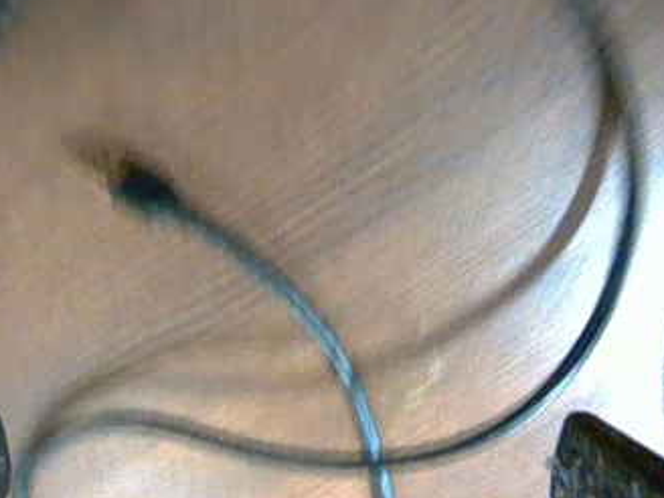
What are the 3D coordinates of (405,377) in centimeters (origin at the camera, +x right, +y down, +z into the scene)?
(2.7, 4.8, 25.5)

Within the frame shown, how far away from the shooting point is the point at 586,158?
0.225 metres

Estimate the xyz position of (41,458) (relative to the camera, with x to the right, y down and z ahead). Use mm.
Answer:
(-121, 87, 269)

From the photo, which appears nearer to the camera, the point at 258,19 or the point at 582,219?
the point at 258,19

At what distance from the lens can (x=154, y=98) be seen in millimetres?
216

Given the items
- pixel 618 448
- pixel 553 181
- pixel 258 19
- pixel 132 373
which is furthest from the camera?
pixel 132 373

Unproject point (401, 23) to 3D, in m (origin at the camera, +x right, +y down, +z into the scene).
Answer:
(0.022, -0.072, 0.209)

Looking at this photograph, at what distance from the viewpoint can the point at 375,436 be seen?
26.4cm

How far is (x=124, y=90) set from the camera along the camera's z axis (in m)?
0.215

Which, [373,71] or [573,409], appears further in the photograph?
[573,409]

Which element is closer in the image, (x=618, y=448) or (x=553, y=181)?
(x=618, y=448)

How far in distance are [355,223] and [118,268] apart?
0.089 m

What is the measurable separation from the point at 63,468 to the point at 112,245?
0.104m

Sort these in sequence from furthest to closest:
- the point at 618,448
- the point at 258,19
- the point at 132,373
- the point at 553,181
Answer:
the point at 132,373
the point at 553,181
the point at 258,19
the point at 618,448

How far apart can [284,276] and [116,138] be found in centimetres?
7.7

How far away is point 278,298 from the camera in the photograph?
0.243 metres

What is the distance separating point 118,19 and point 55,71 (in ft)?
0.094

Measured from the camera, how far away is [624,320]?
0.247 m

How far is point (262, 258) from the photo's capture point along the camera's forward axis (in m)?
0.237

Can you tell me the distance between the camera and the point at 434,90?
0.217 m

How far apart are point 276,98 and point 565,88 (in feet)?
0.310

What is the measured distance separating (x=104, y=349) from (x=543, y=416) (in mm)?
171

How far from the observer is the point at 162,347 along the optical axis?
0.250m
